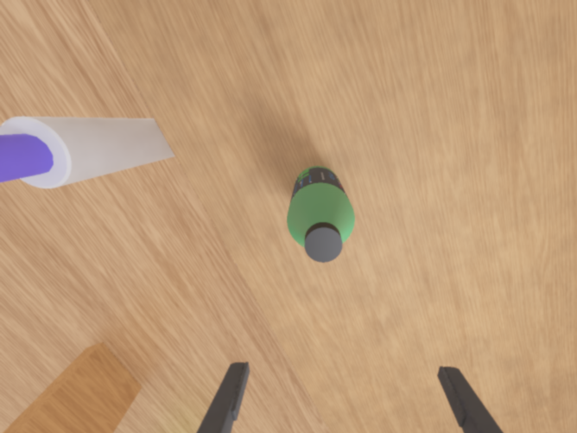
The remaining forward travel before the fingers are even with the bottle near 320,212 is fourteen centimetres.
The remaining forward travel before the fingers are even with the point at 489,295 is thirty centimetres.
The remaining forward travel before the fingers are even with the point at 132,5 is thirty centimetres.
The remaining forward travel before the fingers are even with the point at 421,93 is thirty-one centimetres.
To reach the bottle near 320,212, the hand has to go left.
